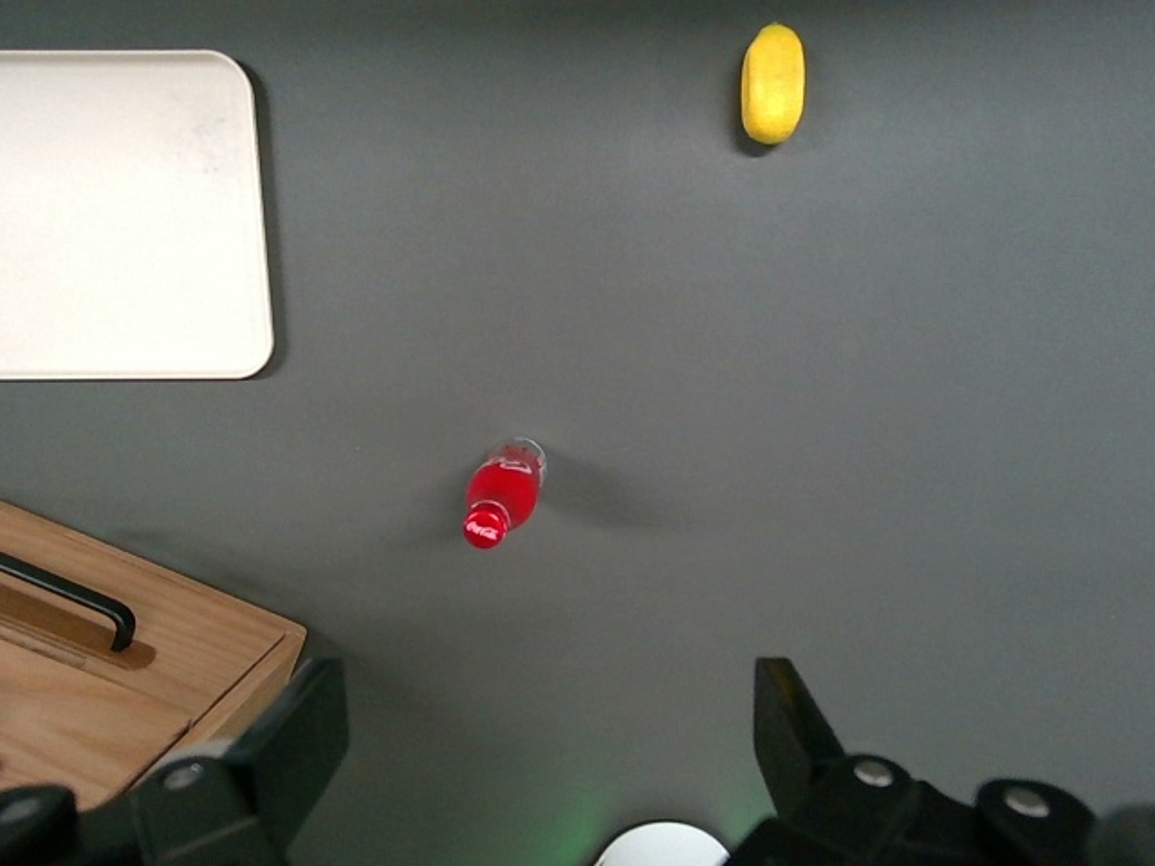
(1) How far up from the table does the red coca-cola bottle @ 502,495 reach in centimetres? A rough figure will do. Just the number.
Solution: 21
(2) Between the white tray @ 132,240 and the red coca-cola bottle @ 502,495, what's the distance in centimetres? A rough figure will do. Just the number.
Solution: 42
